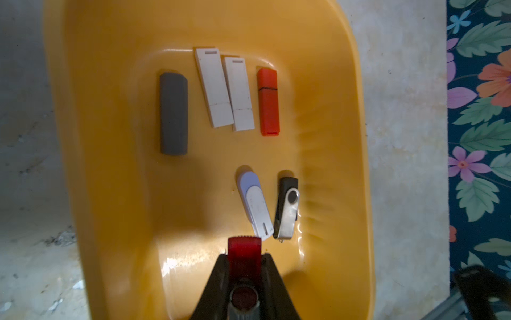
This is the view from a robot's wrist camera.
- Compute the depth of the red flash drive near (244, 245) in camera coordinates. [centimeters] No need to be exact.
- Around 8 centimeters.
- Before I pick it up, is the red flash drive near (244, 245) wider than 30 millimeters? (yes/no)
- No
